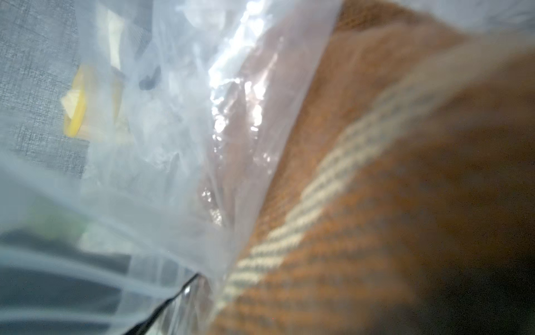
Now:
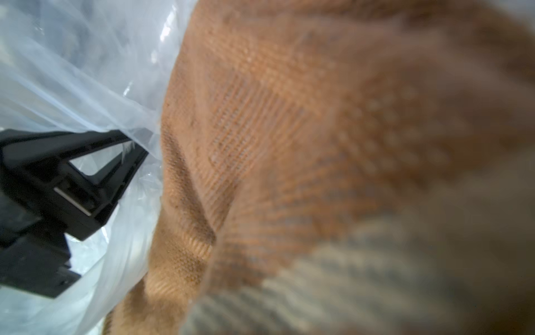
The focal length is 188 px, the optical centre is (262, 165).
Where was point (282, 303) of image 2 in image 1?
moved
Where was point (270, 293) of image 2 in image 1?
moved
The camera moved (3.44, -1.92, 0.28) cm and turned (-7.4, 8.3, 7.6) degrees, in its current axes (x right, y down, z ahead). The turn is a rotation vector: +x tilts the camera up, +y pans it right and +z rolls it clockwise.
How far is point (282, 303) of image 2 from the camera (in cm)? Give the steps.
Match in image 1: it moved, so can't triangulate
Depth ≈ 5.8 cm
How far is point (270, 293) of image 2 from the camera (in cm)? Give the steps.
Match in image 1: it moved, so can't triangulate
Depth ≈ 6.0 cm
